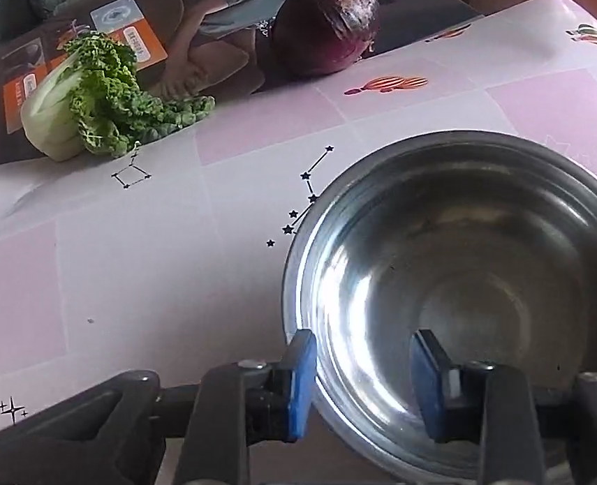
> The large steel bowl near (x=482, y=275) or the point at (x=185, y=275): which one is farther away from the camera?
That would be the point at (x=185, y=275).
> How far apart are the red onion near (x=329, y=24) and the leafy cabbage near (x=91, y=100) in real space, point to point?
Best guess: 19.8 centimetres.
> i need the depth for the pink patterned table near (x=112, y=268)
Roughly 29.1 centimetres.
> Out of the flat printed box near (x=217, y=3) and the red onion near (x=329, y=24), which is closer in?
Going with the red onion.
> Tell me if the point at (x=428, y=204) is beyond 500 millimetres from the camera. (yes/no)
No
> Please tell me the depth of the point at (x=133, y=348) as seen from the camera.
It's about 26.2 centimetres away.
